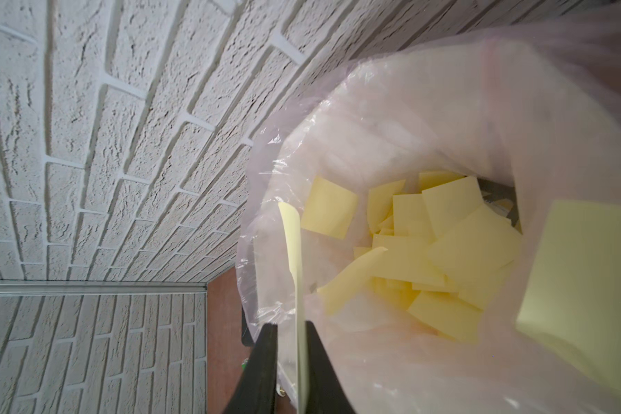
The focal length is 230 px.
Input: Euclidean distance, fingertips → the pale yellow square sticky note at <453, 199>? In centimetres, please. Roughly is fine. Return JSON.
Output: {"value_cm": 23}
